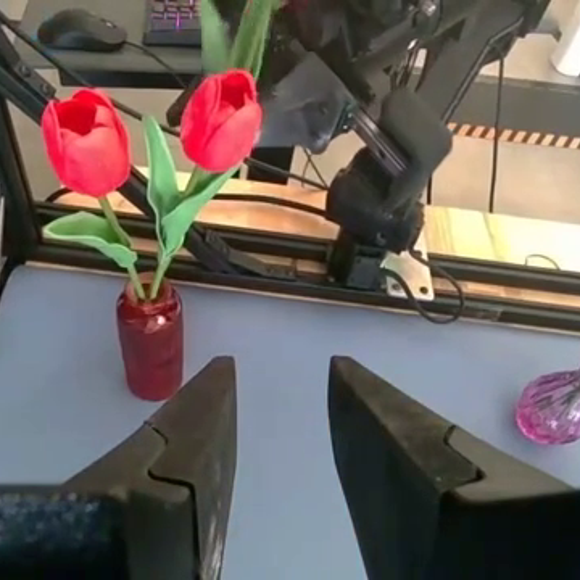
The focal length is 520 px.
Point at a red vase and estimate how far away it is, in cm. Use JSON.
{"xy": [150, 321], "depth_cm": 39.4}
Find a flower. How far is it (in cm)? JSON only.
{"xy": [221, 120], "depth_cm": 24.2}
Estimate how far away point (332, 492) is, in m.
0.439
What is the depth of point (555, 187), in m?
2.137
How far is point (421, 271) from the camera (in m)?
0.571
